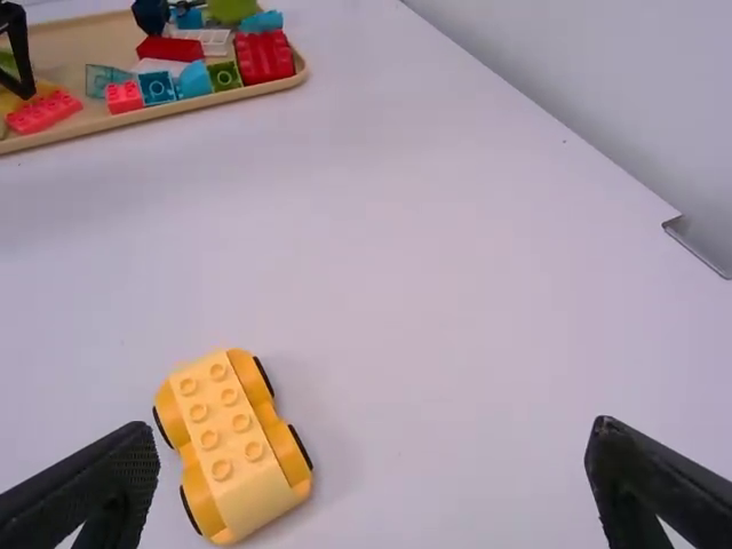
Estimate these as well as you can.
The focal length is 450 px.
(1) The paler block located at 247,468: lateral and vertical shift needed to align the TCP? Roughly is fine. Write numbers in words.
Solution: left two inches, then down four inches
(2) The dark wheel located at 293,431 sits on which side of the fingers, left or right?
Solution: left
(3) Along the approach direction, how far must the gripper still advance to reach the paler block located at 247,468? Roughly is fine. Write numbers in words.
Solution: three inches
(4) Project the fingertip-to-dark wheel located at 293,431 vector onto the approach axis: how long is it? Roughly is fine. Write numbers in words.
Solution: four inches
